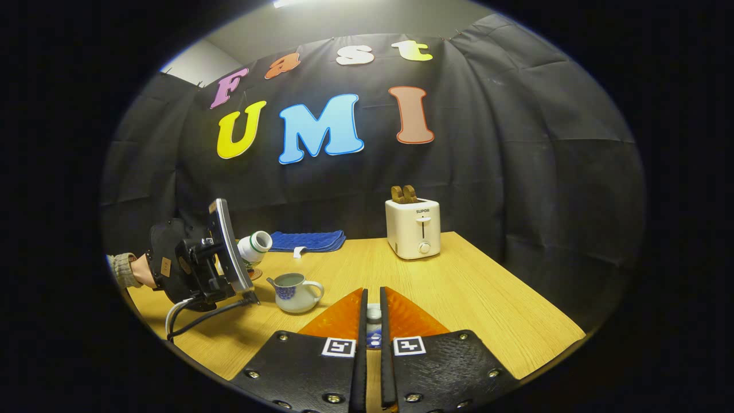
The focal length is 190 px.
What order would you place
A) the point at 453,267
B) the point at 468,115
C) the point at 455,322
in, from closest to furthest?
the point at 455,322 → the point at 453,267 → the point at 468,115

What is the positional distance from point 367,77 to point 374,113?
25.0 centimetres

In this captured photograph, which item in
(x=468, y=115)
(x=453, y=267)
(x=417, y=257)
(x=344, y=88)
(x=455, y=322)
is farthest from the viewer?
(x=344, y=88)

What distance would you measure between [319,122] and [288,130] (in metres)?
0.15

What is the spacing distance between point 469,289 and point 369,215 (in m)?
0.51

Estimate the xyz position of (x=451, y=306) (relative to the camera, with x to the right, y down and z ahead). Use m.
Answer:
(0.133, 0.175, 0.237)

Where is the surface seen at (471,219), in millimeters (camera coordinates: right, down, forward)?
(404, 39, 636)

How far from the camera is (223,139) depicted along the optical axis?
0.67m

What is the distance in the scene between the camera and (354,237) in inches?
29.42

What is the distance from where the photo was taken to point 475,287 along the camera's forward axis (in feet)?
0.89

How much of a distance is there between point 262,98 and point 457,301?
1174mm

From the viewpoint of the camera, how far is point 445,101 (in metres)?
0.63

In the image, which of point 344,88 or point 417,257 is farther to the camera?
point 344,88

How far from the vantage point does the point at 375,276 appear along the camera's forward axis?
40.2 cm

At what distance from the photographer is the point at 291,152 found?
696 mm

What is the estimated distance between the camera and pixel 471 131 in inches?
23.59

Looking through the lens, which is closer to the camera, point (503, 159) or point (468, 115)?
point (503, 159)

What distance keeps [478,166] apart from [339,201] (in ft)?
1.88

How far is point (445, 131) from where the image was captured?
661 millimetres

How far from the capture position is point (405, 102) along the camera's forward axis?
0.65 m

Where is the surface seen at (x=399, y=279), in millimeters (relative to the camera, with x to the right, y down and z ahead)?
(69, 169, 370)

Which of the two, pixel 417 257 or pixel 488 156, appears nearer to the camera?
pixel 417 257

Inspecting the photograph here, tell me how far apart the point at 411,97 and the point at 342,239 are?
0.75 metres
